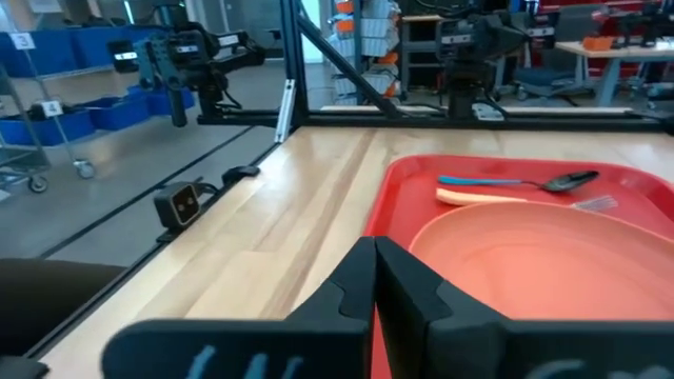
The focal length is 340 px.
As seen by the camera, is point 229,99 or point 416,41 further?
point 416,41

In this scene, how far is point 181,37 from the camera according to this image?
26.18 inches

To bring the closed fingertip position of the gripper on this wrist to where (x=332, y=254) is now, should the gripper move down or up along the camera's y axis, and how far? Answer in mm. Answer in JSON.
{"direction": "down", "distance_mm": 51}

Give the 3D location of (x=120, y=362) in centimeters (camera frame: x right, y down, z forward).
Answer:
(-2.3, 1.8, 3.6)

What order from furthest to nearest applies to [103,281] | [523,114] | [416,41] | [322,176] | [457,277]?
1. [416,41]
2. [523,114]
3. [322,176]
4. [103,281]
5. [457,277]

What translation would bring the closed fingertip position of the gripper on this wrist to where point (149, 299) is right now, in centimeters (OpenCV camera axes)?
(-19.6, 8.7, 22.1)

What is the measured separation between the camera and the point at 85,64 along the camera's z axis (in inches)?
110.18

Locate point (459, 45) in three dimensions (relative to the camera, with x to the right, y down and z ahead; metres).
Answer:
(0.188, -0.226, 0.525)

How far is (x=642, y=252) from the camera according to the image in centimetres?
31.4

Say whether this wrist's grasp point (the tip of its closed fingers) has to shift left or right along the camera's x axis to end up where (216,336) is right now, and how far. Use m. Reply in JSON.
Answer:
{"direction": "left", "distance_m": 0.023}

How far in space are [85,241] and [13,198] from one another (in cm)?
111.7

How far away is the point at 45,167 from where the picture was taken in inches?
108.57

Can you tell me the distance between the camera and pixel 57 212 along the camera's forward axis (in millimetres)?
2276

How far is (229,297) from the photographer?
0.326 metres

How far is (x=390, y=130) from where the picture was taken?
73.7cm

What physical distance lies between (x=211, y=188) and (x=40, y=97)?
3.163 metres

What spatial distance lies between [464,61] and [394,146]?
0.738ft

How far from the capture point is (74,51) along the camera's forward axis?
2.720 meters

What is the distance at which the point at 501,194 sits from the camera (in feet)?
1.525

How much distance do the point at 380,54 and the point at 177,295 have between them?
9.115 feet

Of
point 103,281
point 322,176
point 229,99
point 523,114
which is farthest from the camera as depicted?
point 229,99

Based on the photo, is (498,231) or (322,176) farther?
(322,176)

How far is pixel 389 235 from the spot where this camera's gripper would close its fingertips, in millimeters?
294

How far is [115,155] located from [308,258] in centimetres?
355.7

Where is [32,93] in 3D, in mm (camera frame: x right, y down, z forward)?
(-2401, -769, 2636)

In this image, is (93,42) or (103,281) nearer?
(103,281)

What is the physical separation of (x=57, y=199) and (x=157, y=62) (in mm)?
2490
